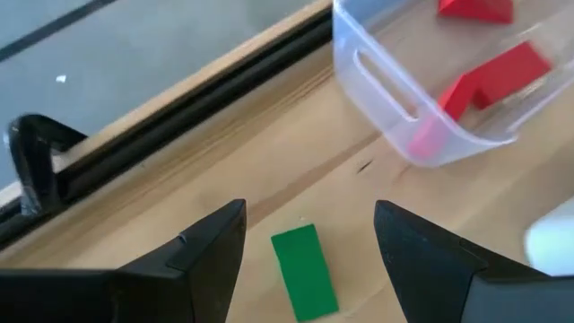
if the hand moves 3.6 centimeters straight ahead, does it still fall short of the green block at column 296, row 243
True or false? true
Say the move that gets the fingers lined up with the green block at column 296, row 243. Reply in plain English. The horizontal and vertical correction to target the green block at column 296, row 243 is 1 centimeter to the left and 7 centimeters down.
